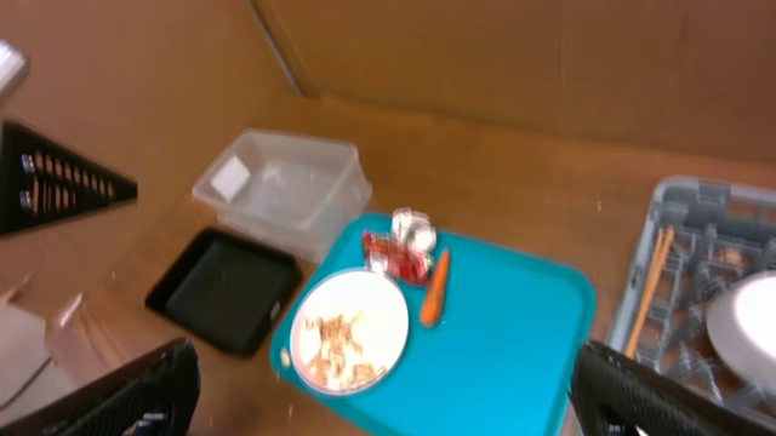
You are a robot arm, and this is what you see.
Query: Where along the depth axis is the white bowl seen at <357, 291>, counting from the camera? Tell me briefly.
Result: Close to 626 millimeters.
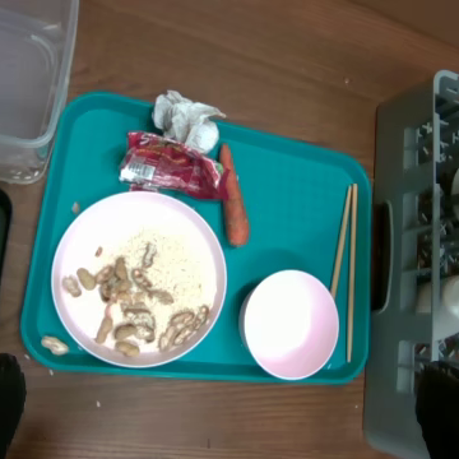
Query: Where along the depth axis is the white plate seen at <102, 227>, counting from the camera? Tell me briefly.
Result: Close to 444 millimeters.
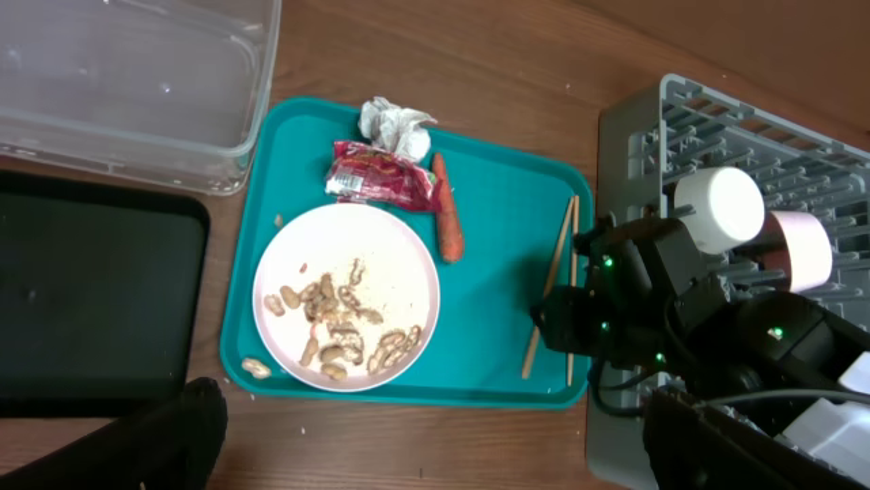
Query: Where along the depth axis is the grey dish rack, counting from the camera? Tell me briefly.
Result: Close to 638 millimeters.
